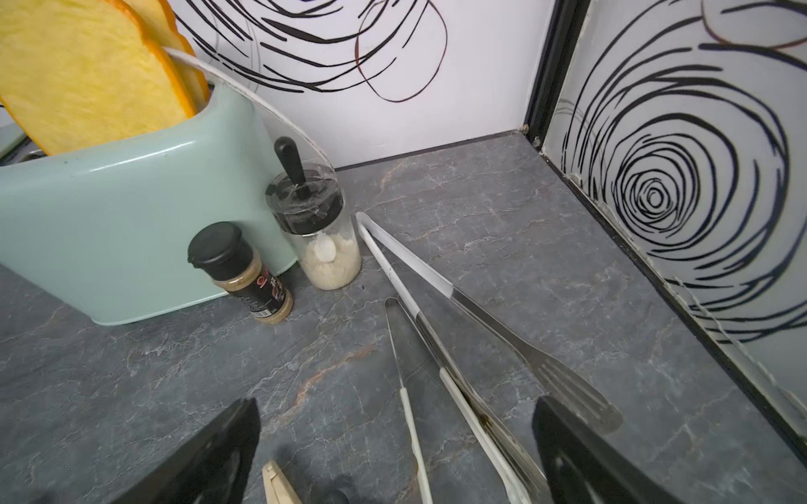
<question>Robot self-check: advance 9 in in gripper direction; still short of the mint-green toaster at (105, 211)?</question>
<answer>Nope</answer>
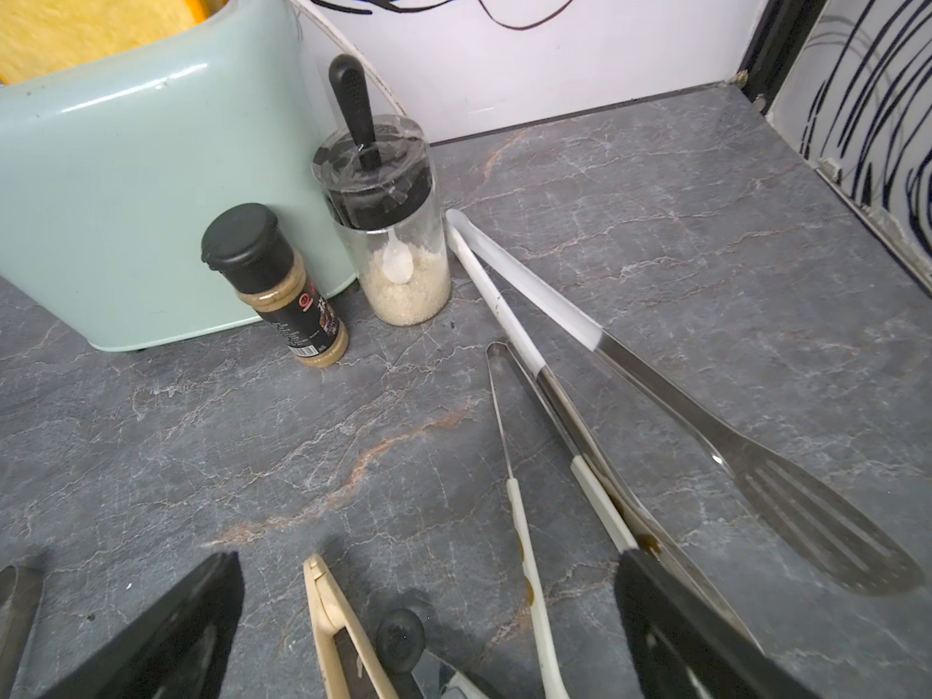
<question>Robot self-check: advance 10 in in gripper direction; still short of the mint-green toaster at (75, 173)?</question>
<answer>Nope</answer>
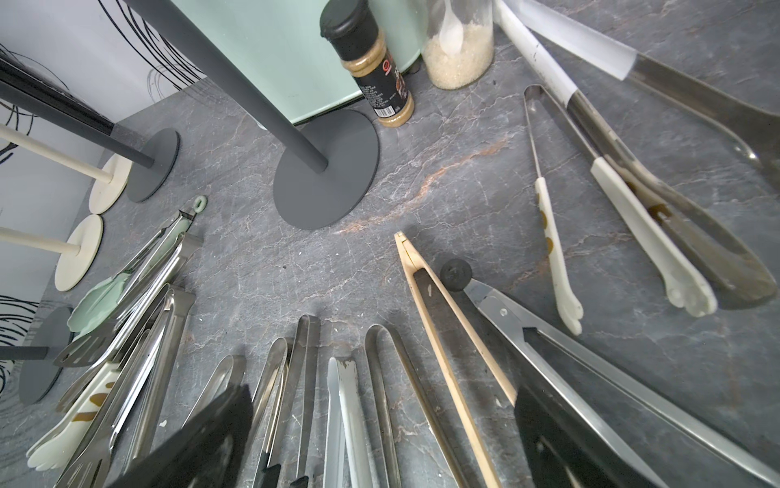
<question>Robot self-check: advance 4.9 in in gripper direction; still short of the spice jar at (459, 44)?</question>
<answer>Yep</answer>
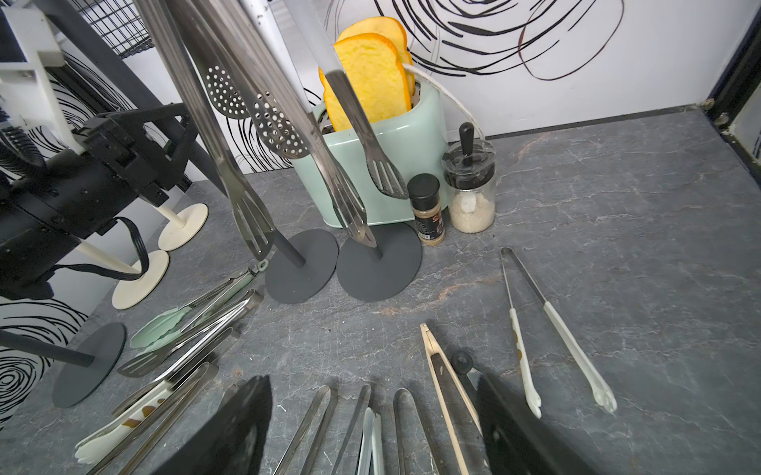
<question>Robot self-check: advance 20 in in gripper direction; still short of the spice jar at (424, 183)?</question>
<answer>Nope</answer>
